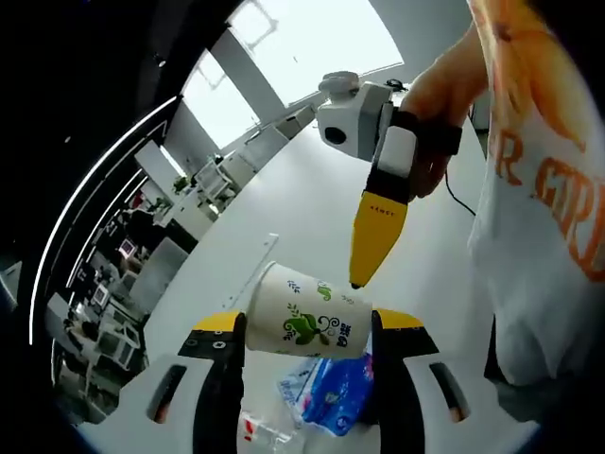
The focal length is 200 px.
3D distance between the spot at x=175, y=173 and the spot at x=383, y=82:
18 ft
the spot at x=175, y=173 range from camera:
15 ft
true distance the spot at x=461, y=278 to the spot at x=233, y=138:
14 ft
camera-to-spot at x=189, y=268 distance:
3 ft
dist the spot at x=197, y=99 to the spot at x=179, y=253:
13 ft
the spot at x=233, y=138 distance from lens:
12 ft
